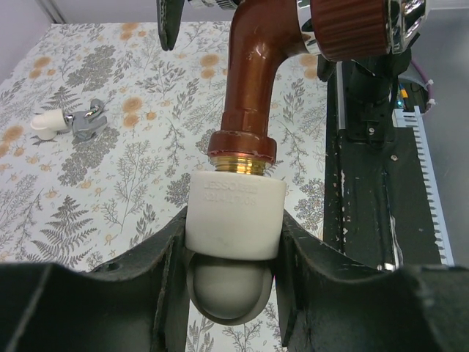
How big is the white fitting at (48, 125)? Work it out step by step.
Real size ≈ 5.5 cm
Edges: (34, 131), (64, 119)
Size in pixels = √((64 − 34)² + (131 − 119)²) = 32 px
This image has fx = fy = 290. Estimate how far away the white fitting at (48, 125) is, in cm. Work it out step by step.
Depth = focal length × real size / size in pixels = 290 × 5.5 / 32 = 49.8 cm
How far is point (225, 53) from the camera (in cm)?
59.8
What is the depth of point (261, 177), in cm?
10.0
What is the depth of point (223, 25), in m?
0.65
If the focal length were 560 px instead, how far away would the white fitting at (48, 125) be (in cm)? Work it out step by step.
Depth = focal length × real size / size in pixels = 560 × 5.5 / 32 = 96.2 cm
